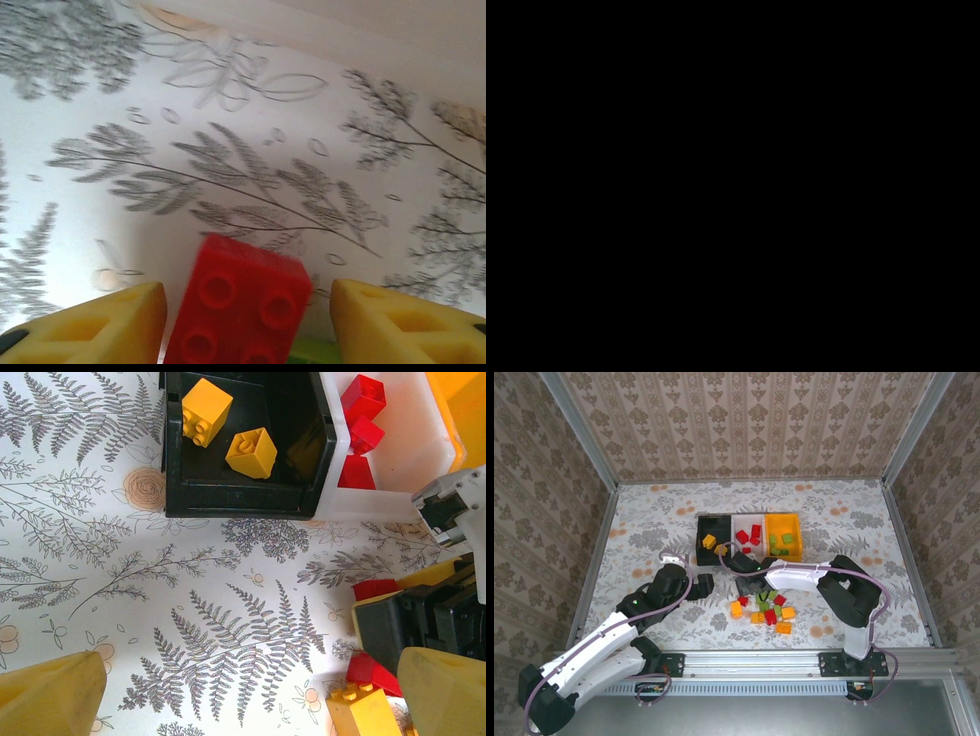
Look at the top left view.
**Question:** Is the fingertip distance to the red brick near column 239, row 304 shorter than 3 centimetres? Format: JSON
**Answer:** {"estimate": true}

